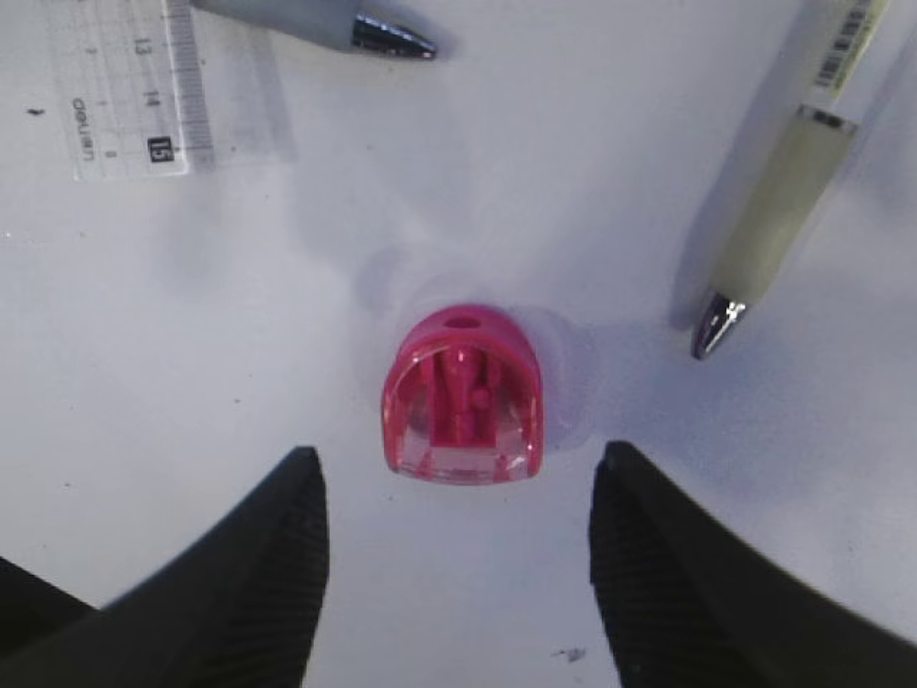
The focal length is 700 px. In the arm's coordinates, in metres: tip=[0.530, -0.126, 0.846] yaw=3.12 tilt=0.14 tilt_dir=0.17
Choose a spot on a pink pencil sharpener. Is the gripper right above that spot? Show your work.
Pink pencil sharpener: at (462, 394)
Where the gripper would land: (473, 366)
Gap right in the image ≈ -0.002 m
Gap up in the image ≈ -0.008 m
Image right, in the arm's axes = (cos(yaw), sin(yaw)) = (cos(3.12), sin(3.12)) = (-1.000, 0.022)
Image up, in the arm's axes = (-sin(yaw), cos(yaw)) = (-0.022, -1.000)
Move = gap right × image right + gap up × image up = -0.002 × (-1.000, 0.022) + (-0.008) × (-0.022, -1.000) = (0.002, 0.008) m
New position = tip + move = (0.530, -0.126) + (0.002, 0.008) = (0.532, -0.118) m
Length of the move = √(0.002² + 0.008²) = 0.008 m
Lined up (within 0.02 m)? 0.008 < 0.02, so yes
